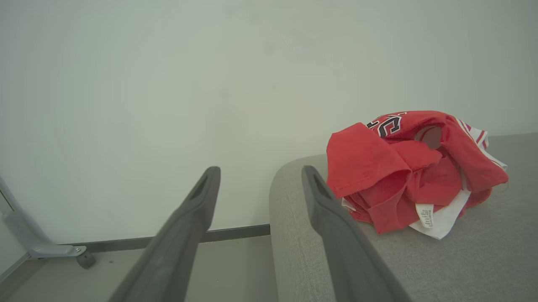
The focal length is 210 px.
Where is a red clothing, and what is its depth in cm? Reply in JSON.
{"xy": [369, 167], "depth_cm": 27.1}
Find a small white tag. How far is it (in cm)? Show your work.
Position in the image: (425, 211)
Endpoints: (424, 204), (424, 226)
Span in pixels = 226 - 204 = 22 px
Actual span ≈ 2.8 cm
Distance = focal length · actual span / span in pixels = 210 · 2.8 / 22 = 26.7 cm
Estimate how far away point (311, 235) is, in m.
0.320
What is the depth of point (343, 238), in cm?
7.0
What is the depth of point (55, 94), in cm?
52.8
